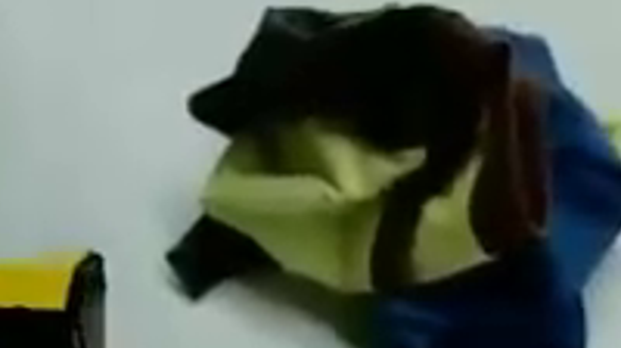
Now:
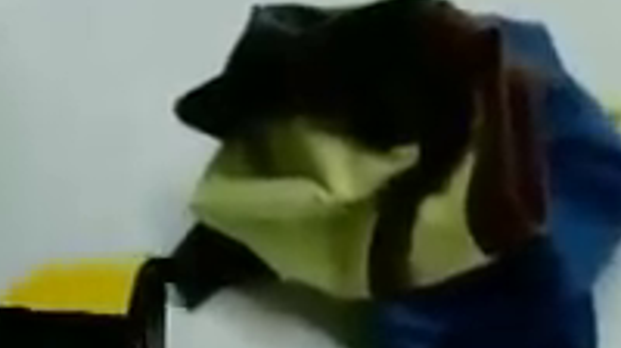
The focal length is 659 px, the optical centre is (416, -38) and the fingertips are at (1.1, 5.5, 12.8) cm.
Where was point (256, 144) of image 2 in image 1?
[267, 142]
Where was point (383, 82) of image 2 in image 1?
[400, 89]
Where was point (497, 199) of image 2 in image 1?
[502, 202]
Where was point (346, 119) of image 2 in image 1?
[355, 121]
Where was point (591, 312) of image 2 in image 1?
[581, 312]
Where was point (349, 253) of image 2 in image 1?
[353, 249]
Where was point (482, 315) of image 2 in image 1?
[481, 312]
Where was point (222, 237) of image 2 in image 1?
[228, 230]
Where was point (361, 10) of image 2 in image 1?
[373, 18]
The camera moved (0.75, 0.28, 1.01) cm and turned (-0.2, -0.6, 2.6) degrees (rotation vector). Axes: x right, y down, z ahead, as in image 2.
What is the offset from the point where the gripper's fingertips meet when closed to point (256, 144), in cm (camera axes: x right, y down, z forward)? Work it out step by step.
Match in image 1: (267, 142)
Lens distortion: small
Without the rotation = (267, 142) rotated by (0.2, 0.6, -2.6) degrees = (283, 146)
Disparity in x = 283 − 256 = 27 px
Pixels from centre = 283 − 416 = -133 px
Depth = (focal length × move right − pixels from centre × move ahead) / disparity = (659 × 0.75 − (-133) × 1.01) / 27 = (494.25 − (-134.33)) / 27 = 628.58 / 27 = 23.3 cm
Right of the camera ≈ -6.0 cm
Down from the camera ≈ 6.8 cm
Offset = (right, down, depth) − fingertips = (-6.0, 6.8, 23.3) − (1.1, 5.5, 12.8) = (-7.1, 1.3, 10.5) cm
If I closed now, would that point be between the fingertips? no
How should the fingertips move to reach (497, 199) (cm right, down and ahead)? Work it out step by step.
Match in image 1: (502, 202)
Lens distortion: large, but it has little effect on this depth
Without the rotation = (502, 202) rotated by (0.2, 0.6, -2.6) degrees = (520, 195)
Disparity in x = 520 − 497 = 23 px
Pixels from centre = 520 − 416 = 104 px
Depth = (focal length × move right − pixels from centre × move ahead) / disparity = (659 × 0.75 − 104 × 1.01) / 23 = (494.25 − 105.04) / 23 = 389.21 / 23 = 16.9 cm
Right of the camera ≈ 2.2 cm
Down from the camera ≈ 6.4 cm
Offset = (right, down, depth) − fingertips = (2.2, 6.4, 16.9) − (1.1, 5.5, 12.8) = (1.1, 0.9, 4.1) cm
If I closed now, would that point be between the fingertips? no
